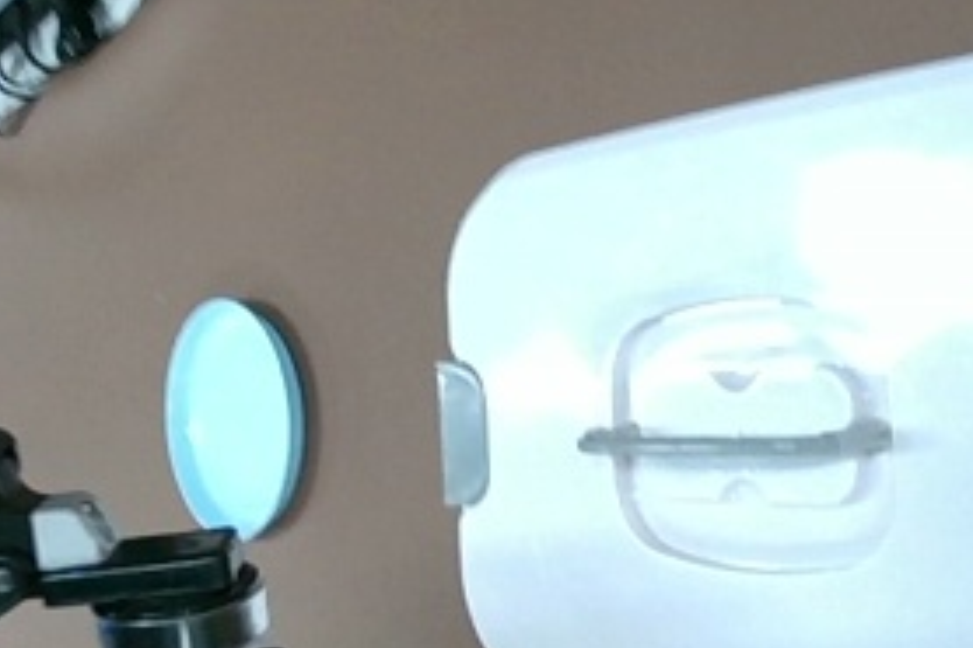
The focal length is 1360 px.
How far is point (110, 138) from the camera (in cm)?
123.6
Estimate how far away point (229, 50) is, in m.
1.069
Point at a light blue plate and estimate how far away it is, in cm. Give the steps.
Position in the image: (229, 390)
Edge pixels: (234, 299), (234, 527)
Span in pixels = 527 − 299 = 228 px
True span ≈ 17.7 cm
Distance = focal length × true span / span in pixels = 1360 × 17.7 / 228 = 105.6 cm
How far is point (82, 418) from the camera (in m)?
1.288
